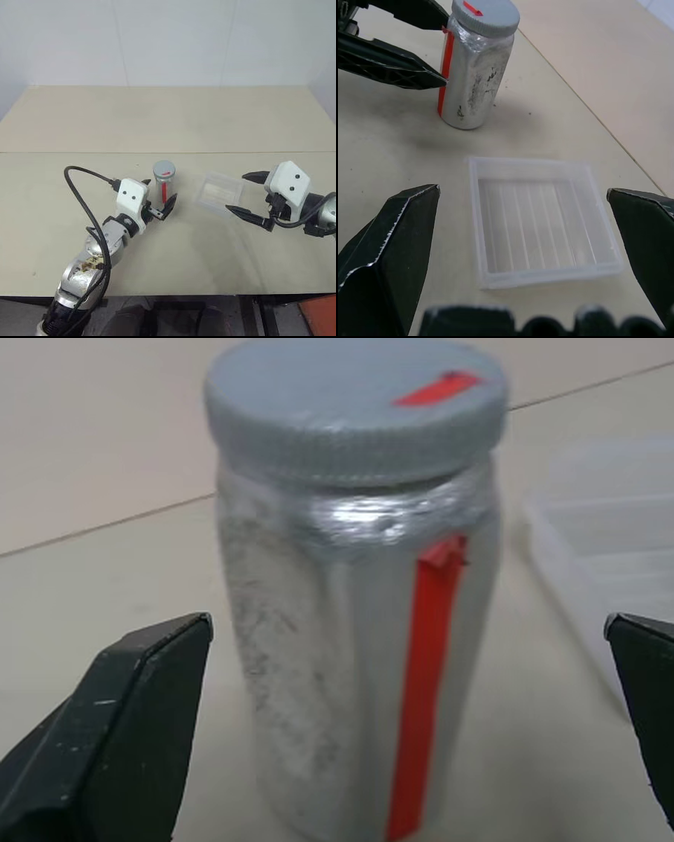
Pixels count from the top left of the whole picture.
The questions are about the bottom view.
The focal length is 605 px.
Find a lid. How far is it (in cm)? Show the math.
Position in the image: (356, 401)
Opposite edges: (205, 404), (507, 412)
Size in pixels = sqrt((507 - 205)**2 + (412 - 404)**2) = 302 px
Actual size ~ 4.8 cm
Depth = focal length * actual size / size in pixels = 605 * 4.8 / 302 = 9.6 cm
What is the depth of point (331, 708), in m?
0.12
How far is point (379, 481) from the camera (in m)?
0.09
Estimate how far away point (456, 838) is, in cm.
15.4
